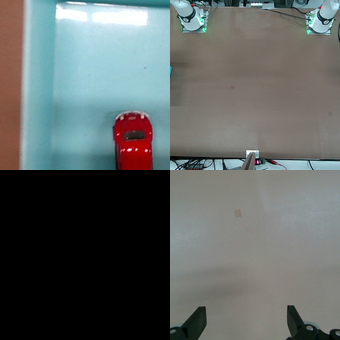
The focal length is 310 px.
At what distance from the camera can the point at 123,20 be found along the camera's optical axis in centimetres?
36.5

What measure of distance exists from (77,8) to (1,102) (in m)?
0.146

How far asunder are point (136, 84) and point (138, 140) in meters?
0.074

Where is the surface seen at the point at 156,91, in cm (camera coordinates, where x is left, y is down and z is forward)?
(-8.8, 0.8, 37.0)

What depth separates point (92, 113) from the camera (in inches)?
14.85

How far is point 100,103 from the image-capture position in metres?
0.375

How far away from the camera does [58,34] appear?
1.217 ft

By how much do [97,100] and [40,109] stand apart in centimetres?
8.3

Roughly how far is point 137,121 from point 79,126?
75mm

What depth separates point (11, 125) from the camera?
386 millimetres

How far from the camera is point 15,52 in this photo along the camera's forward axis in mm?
378

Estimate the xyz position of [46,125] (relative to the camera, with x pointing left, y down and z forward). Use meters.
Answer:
(0.042, 0.045, 0.354)

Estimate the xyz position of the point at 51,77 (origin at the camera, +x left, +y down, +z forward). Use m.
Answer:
(0.038, -0.009, 0.366)

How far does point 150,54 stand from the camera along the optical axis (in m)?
0.366

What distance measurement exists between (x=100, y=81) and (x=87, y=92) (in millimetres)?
21

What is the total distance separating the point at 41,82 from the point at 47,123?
58 millimetres

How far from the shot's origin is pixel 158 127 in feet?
1.225

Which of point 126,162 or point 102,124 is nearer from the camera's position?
point 126,162

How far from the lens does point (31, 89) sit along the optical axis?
0.950 ft

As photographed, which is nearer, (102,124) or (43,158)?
(43,158)
